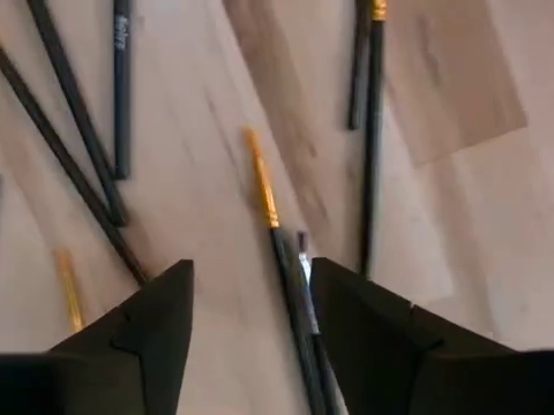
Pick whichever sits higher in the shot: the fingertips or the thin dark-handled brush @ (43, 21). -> the thin dark-handled brush @ (43, 21)
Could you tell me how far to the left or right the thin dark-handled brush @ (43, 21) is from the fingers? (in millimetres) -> 78 millimetres to the left
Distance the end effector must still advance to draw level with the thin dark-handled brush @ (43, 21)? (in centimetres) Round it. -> 6 centimetres
